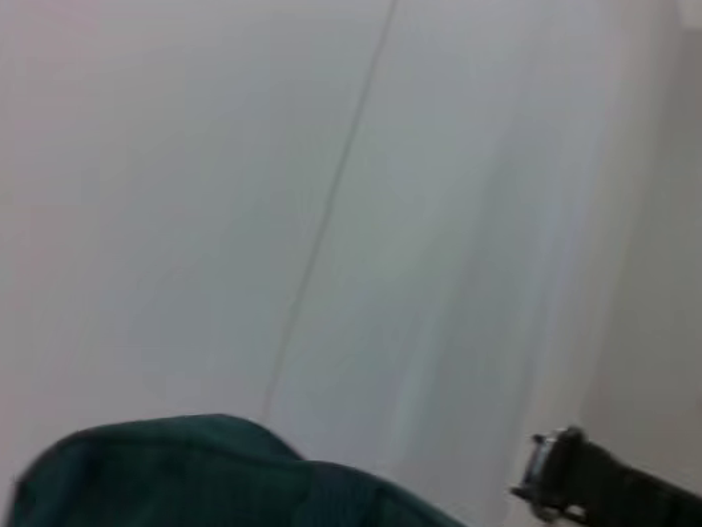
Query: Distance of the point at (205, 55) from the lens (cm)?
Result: 56.8 centimetres.
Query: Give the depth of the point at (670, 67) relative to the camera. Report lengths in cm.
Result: Roughly 154.7 centimetres from the viewpoint.
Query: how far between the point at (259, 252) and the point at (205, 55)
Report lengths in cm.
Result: About 16.5 centimetres, straight-line.
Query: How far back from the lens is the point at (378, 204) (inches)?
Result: Roughly 31.2 inches.
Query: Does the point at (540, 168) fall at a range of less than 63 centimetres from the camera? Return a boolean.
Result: false
